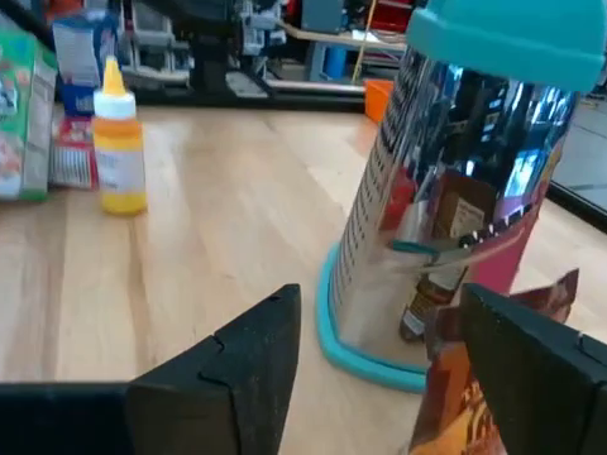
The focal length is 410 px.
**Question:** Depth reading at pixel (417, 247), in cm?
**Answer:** about 20.0 centimetres

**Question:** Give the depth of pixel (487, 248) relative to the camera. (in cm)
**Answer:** about 19.3 centimetres

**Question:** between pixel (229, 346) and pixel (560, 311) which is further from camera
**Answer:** pixel (560, 311)

